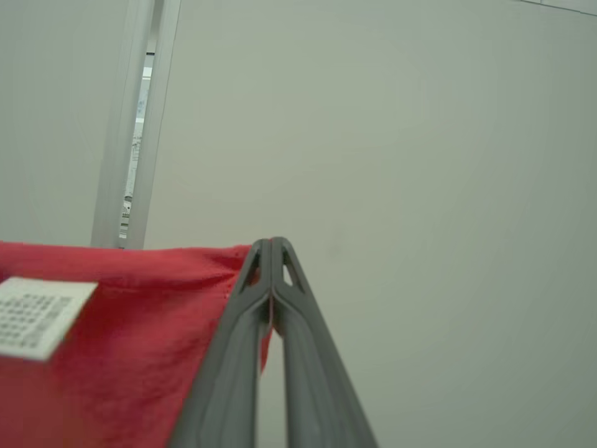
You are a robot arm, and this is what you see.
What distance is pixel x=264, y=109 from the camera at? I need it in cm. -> ~51.5 centimetres
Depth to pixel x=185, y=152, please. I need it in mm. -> ~493 millimetres
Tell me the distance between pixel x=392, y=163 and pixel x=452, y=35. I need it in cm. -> ~26.3 centimetres
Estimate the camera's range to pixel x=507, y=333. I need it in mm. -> ~538 millimetres
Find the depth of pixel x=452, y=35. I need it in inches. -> ~22.4 inches
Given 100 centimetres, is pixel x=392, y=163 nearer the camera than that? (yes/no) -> yes
